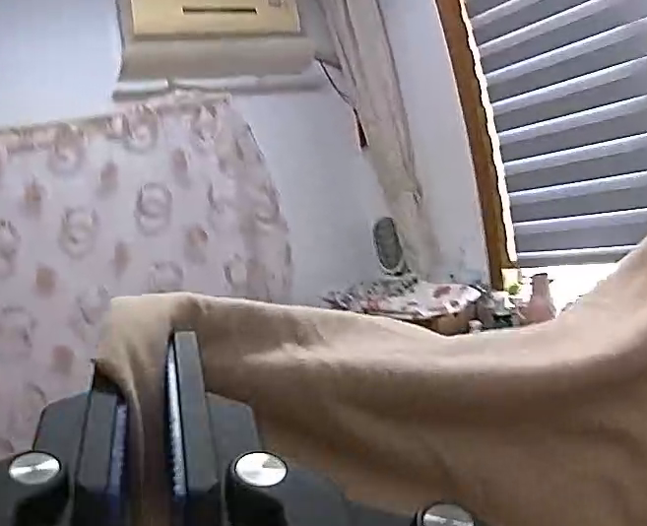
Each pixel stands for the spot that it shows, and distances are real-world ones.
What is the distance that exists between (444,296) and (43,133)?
167.6cm

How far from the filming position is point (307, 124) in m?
2.793

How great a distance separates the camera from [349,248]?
2.911 metres

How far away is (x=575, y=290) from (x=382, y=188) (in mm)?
1014

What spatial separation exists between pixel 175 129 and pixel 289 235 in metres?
0.697

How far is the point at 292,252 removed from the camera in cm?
272.7

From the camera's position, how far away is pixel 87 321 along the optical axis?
7.173 feet

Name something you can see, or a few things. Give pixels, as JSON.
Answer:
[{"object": "raised beige garment", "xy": [532, 446]}]

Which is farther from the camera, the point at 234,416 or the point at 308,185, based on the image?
the point at 308,185

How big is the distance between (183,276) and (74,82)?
2.953 ft

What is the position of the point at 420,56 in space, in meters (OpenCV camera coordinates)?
(0.450, -0.857, 2.486)

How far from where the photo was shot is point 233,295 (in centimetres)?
251.8

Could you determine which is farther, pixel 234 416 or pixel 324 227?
pixel 324 227

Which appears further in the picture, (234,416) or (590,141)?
(590,141)

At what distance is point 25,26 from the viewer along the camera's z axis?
2039 millimetres

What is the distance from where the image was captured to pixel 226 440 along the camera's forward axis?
3.59 inches

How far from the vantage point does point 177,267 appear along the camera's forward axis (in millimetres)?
2396

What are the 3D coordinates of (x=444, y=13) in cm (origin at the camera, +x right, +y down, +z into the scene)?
(54.4, -98.9, 232.4)
